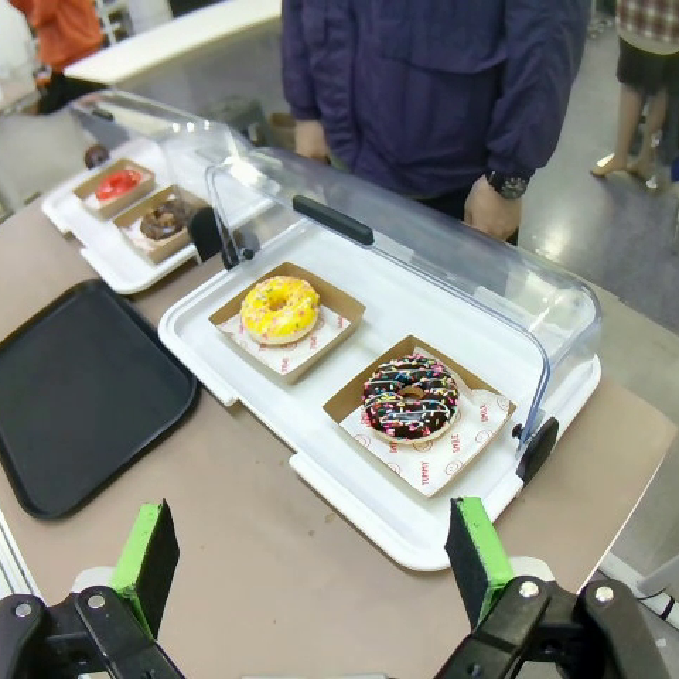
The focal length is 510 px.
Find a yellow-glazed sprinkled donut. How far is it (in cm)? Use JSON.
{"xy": [280, 310], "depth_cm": 58.3}
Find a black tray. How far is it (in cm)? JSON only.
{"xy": [77, 395], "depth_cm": 58.7}
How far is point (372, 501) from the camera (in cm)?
44.8
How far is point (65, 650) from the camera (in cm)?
8.0
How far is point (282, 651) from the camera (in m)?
0.380
